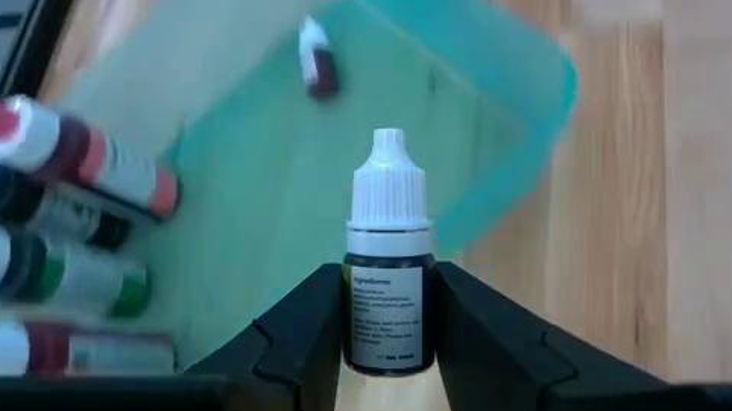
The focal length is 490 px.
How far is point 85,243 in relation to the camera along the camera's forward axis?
260 mm

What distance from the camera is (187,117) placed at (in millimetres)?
297

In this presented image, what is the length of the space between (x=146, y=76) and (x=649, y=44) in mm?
253

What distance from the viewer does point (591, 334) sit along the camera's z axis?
0.198 meters

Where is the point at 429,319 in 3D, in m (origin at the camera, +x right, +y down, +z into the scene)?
(0.012, 0.022, 0.096)

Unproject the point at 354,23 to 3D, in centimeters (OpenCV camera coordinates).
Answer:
(-0.7, -10.5, 28.3)

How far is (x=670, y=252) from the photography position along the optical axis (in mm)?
198

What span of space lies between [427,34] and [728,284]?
165mm

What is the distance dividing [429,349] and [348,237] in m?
0.027

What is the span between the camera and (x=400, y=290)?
92 mm

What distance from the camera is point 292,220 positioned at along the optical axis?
0.255 meters

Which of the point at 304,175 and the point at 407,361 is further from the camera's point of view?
the point at 304,175

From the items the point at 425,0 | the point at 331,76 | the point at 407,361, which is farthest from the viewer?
the point at 331,76

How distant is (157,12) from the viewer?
0.795 feet

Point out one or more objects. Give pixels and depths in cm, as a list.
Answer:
- white cap (391, 194): 9.4 cm
- small dark food coloring bottle (389, 304): 9.2 cm

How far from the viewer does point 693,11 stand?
22.5cm

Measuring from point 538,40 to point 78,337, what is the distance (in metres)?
0.210

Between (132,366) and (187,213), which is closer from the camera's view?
(132,366)
